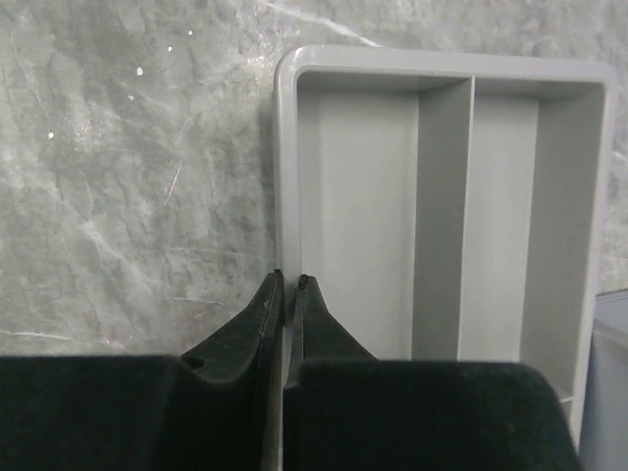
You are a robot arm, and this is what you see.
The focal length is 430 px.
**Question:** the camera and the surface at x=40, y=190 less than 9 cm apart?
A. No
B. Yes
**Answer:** A

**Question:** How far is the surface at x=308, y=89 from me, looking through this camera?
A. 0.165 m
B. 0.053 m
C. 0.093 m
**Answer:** A

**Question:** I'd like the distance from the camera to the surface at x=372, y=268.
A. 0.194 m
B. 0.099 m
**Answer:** A

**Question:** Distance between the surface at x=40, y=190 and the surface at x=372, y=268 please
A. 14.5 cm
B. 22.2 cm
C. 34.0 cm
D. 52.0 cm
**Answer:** A

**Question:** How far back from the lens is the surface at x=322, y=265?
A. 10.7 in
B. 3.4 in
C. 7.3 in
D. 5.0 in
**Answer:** C

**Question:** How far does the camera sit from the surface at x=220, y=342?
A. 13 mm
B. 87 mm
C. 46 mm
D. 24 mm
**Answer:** B

